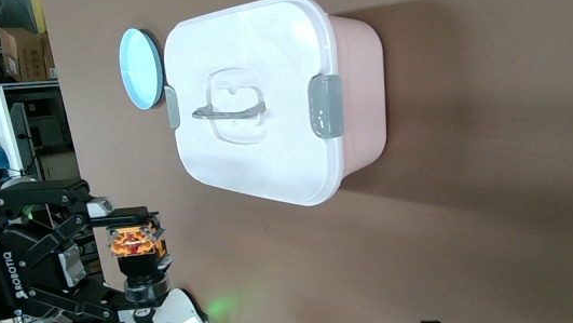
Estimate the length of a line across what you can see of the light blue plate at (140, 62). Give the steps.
True size ≈ 18.2 cm
Edges: (132, 28), (149, 107)
Size in the image = √((149 − 132)² + (107 − 28)²) = 81 px
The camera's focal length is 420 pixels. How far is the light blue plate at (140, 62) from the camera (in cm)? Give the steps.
Distance = focal length × true size ÷ size in the image = 420 × 18.2 ÷ 81 = 94.4 cm
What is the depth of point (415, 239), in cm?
58.7
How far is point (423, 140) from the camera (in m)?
0.543
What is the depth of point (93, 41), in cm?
116.3
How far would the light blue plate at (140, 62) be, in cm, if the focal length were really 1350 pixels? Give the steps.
Distance = focal length × true size ÷ size in the image = 1350 × 18.2 ÷ 81 = 303.3 cm
